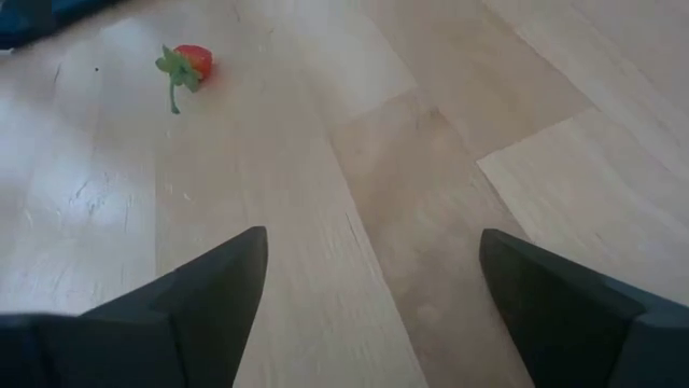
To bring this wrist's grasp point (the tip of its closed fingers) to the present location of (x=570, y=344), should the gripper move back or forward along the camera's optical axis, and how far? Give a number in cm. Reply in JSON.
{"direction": "back", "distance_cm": 3.9}

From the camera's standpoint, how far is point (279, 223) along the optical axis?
14.4 centimetres

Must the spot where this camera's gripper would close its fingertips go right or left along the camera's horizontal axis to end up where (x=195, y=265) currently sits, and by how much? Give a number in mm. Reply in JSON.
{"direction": "left", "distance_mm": 44}

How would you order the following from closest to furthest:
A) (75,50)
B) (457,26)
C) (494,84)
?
(494,84), (457,26), (75,50)

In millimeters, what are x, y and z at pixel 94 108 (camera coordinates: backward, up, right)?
(-241, 60, -173)

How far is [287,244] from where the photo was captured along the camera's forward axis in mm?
138

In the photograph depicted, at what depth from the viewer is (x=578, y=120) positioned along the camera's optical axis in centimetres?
12.4

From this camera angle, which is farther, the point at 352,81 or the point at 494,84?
the point at 352,81

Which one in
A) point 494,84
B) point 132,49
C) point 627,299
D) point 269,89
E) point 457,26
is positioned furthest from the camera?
point 132,49

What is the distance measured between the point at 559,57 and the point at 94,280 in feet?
0.735

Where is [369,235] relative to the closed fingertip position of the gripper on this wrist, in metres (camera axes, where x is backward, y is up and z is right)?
(-0.019, 0.004, -0.001)

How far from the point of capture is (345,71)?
0.177 m

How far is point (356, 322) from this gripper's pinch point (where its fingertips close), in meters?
0.025

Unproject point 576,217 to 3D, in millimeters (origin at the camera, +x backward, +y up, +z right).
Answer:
(-109, -7, 73)

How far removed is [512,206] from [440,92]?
6.1cm

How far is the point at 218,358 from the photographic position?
0.250 ft

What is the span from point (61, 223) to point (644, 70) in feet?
0.905

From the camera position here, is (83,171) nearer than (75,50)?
Yes

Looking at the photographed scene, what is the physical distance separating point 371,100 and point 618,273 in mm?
111

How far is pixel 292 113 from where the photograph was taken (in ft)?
0.571

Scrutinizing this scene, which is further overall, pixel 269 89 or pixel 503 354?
pixel 269 89

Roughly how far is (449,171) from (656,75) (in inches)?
3.11

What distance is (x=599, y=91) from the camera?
0.127 meters

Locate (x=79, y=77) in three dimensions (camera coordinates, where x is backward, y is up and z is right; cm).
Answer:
(-27.4, 9.3, -20.9)

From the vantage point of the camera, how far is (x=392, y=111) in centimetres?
15.4

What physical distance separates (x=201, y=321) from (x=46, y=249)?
17.1 centimetres

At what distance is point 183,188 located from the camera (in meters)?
0.173
